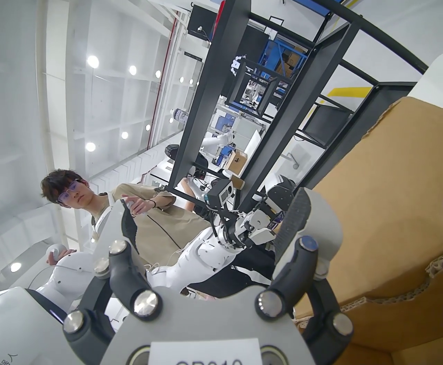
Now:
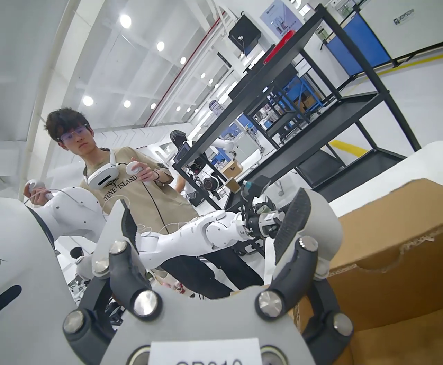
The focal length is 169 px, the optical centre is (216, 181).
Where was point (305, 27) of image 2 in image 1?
out of view
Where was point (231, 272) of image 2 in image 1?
[266, 270]
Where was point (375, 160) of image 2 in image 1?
[381, 97]
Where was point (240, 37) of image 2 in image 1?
[199, 28]
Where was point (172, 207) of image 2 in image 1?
[182, 227]
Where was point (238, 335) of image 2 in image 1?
on the gripper
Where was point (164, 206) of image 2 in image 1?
[173, 229]
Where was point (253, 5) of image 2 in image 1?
out of view
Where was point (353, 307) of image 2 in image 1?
[381, 335]
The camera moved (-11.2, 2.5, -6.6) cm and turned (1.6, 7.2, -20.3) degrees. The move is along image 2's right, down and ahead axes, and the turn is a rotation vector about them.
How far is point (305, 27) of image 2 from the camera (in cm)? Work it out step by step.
Same point in image 1: out of view, so can't triangulate
Estimated depth ≈ 47.4 cm
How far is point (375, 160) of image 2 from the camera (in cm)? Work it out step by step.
Same point in image 1: (381, 97)
Lens distortion: too large to triangulate
Estimated depth ≈ 79.8 cm
